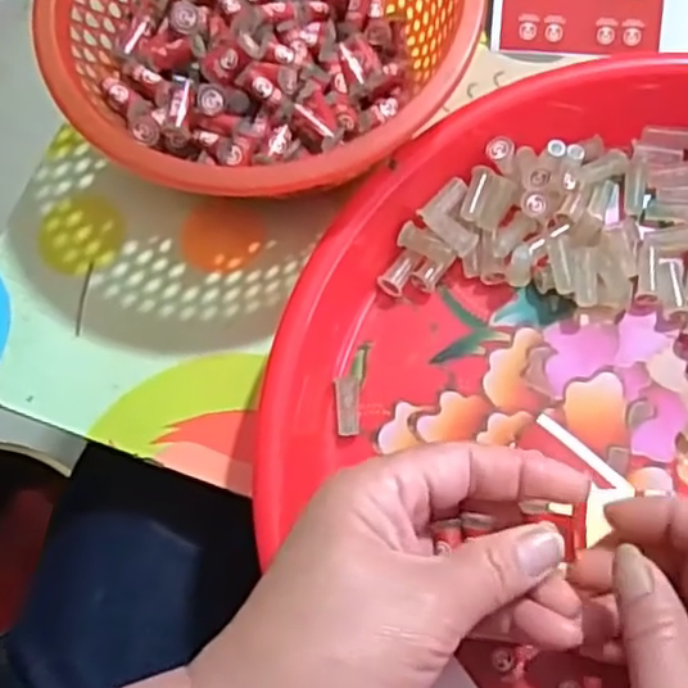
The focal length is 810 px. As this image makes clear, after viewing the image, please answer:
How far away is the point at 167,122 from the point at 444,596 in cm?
22.0

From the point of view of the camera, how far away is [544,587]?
0.863 ft

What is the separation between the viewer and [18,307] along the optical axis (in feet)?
1.227

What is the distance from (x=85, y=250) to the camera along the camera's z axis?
1.246 feet

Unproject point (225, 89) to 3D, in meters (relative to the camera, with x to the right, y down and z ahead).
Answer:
(-0.047, -0.105, 0.331)

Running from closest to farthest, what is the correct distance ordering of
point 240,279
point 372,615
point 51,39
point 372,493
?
point 372,615
point 372,493
point 51,39
point 240,279

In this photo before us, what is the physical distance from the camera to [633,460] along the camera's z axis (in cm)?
31.9

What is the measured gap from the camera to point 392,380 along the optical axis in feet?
1.115

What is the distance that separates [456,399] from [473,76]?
0.163m

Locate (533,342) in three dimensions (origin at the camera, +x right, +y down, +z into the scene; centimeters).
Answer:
(8.1, -0.1, 33.7)

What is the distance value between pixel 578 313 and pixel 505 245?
1.69 inches

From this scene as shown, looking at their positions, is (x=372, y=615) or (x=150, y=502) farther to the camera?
(x=150, y=502)

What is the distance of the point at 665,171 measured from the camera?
0.348 metres

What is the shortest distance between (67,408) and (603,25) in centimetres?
30.5

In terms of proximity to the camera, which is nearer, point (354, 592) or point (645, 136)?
point (354, 592)

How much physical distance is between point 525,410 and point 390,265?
0.277 feet

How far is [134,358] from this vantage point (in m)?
0.363

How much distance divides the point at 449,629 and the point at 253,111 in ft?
0.713

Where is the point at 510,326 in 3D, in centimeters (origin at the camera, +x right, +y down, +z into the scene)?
(7.2, -0.8, 34.0)

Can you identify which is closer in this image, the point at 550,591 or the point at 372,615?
the point at 372,615

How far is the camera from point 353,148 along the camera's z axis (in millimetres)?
312

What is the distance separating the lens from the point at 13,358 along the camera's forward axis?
370 mm

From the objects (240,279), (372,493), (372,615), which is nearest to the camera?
(372,615)
